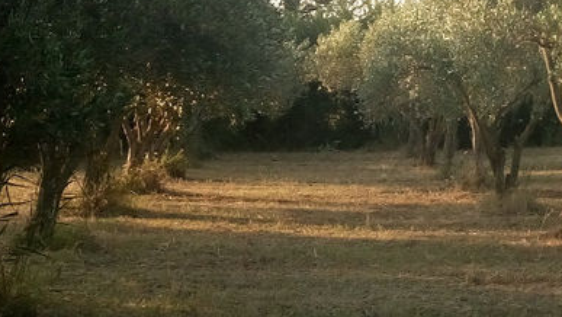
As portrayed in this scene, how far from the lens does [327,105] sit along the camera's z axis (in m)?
56.4

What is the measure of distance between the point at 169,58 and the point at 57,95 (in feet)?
21.4

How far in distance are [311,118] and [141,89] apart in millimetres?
43102

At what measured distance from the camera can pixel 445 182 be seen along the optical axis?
3290 cm

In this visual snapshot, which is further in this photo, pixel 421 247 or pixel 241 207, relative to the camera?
pixel 241 207

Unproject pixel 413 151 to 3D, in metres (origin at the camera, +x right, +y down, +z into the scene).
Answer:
(6.11, -0.31, 49.77)

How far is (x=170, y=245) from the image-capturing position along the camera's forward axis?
16.7m

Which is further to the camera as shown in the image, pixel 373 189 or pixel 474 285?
pixel 373 189

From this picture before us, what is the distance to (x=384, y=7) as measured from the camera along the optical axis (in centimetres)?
4599

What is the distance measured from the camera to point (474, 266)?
47.4 ft

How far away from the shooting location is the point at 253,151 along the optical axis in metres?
55.3

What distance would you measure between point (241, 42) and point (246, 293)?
9.80ft

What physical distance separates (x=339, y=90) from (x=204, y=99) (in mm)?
35647

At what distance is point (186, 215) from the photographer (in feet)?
71.9

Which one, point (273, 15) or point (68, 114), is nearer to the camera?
point (68, 114)

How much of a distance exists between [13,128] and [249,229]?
11.4 metres

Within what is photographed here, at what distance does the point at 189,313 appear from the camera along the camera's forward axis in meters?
10.5

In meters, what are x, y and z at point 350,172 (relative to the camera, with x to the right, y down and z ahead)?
(2.58, 0.51, 39.85)

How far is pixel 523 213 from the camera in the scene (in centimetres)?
2253

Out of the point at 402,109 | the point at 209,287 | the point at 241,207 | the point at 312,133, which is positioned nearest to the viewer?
the point at 209,287

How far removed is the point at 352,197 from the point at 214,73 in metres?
15.7

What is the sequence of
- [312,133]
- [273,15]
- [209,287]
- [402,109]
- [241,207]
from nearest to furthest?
[209,287]
[273,15]
[241,207]
[402,109]
[312,133]

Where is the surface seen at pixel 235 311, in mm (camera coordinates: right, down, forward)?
(-444, 1507, 10605)
